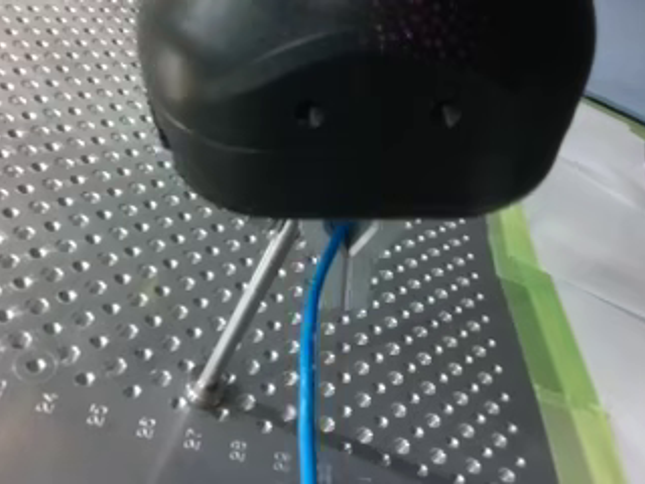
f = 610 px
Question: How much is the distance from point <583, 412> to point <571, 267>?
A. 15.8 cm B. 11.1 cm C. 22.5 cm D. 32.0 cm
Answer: A

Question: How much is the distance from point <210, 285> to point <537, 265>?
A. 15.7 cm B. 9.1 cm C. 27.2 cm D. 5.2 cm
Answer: C

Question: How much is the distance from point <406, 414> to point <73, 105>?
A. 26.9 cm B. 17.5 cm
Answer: A

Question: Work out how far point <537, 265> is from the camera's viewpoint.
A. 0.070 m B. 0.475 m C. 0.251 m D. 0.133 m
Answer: B

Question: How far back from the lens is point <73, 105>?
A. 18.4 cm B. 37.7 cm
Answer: B

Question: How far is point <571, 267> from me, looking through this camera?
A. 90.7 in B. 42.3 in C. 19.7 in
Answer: C

